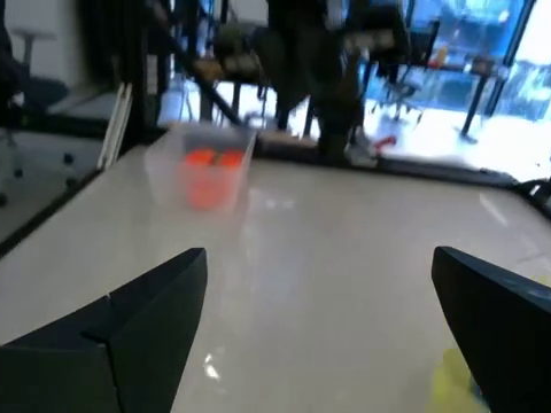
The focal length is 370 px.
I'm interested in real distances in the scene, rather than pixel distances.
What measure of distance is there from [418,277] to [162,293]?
40.0 centimetres

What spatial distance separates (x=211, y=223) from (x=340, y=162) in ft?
1.031

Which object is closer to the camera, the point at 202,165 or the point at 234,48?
the point at 234,48

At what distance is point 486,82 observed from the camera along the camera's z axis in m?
3.972

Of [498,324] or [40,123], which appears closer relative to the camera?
[498,324]

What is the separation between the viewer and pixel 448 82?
4053 millimetres

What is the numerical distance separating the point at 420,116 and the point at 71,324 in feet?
15.259

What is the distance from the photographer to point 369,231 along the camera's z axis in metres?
0.506

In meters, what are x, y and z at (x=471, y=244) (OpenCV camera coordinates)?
(0.270, 0.053, 0.502)

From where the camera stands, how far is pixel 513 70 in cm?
390.8

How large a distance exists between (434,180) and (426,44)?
3.475m

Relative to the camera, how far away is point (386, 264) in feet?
1.443

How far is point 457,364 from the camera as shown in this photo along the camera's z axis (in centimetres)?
24.7

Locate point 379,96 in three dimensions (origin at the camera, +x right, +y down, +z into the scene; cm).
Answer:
(119.7, -126.0, 423.3)

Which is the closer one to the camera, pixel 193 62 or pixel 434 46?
pixel 193 62

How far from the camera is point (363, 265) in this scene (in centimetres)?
43.5

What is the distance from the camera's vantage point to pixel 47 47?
3182 mm

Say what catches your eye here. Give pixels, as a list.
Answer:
- clear tray [204, 170]
